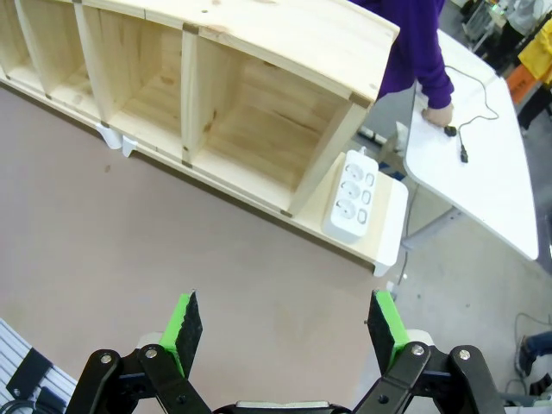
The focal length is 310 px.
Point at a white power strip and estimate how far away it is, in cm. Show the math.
Pixel: (346, 223)
Edge pixels: (332, 191), (372, 203)
Size in the image = √((372 - 332)² + (203 - 191)²) = 42 px
Physical size ≈ 7.6 cm
Depth = focal length · physical size / size in the image = 310 · 7.6 / 42 = 56.1 cm
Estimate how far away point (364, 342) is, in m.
0.522
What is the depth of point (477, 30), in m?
3.510
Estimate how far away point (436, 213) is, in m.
1.905
